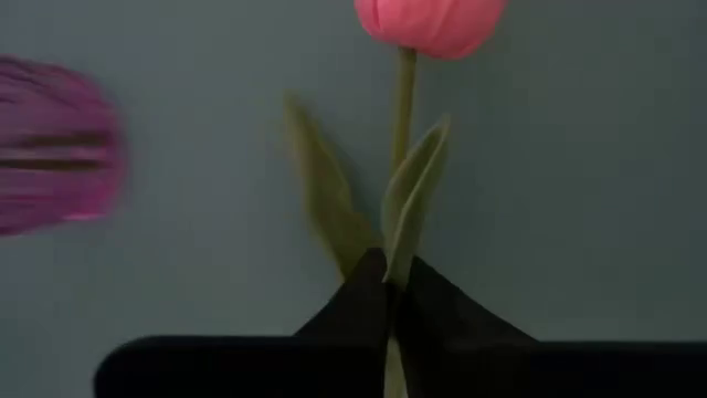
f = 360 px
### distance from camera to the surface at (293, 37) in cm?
12.8cm

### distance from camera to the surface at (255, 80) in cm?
13.5cm

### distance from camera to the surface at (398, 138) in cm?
12.2cm

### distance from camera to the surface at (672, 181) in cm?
10.6cm

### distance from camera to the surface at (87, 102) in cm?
14.3cm

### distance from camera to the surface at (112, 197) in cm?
15.5cm

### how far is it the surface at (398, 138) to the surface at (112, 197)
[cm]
12.6cm

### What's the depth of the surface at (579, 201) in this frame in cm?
11.4cm

